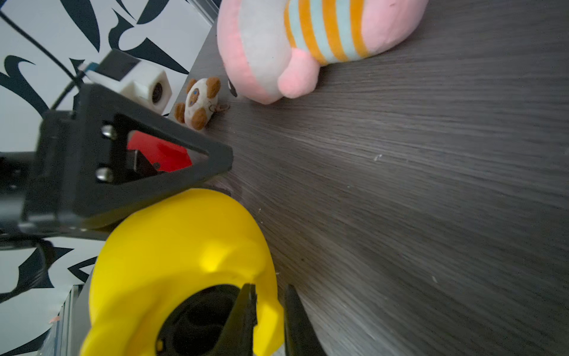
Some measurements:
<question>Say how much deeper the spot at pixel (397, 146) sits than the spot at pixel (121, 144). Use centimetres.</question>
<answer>The spot at pixel (397, 146) is farther by 3.3 cm.</answer>
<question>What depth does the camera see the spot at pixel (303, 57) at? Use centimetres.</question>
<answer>Estimated at 16.9 cm.</answer>
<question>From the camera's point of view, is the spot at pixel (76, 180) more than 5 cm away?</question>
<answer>yes</answer>
